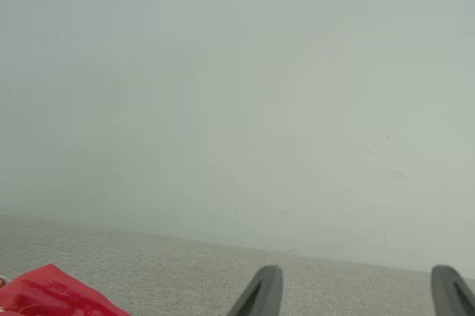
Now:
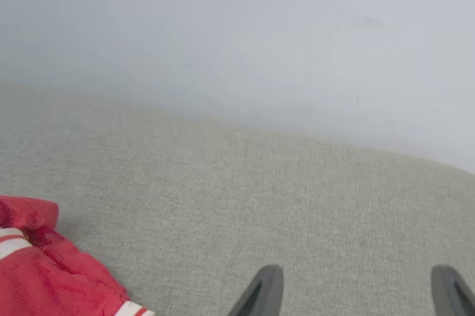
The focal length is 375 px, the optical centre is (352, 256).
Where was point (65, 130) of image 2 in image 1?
[161, 257]
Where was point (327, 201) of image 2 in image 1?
[410, 309]
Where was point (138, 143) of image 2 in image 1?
[231, 268]
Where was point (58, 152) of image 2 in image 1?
[161, 275]
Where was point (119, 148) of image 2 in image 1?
[216, 271]
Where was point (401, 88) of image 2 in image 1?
[423, 223]
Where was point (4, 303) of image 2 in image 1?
out of view
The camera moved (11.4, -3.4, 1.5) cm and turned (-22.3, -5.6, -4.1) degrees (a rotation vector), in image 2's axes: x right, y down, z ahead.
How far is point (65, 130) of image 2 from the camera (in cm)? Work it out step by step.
In image 1: (161, 257)
Lens distortion: too large to triangulate
Estimated depth ~ 32.8 cm
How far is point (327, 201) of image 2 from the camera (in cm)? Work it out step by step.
In image 1: (410, 309)
Lens distortion: small
Corrected for the turn = (410, 309) rotated by (22.3, 5.6, 4.1) degrees = (451, 166)
Disparity in x = 451 - 327 = 124 px
Pixels from centre = 451 - 352 = 99 px
Depth = (focal length * move right - pixels from centre * move ahead) / disparity = (375 * 11.4 - 99 * 1.5) / 124 = (4275 - 148.5) / 124 = 4126.5 / 124 = 33.3 cm
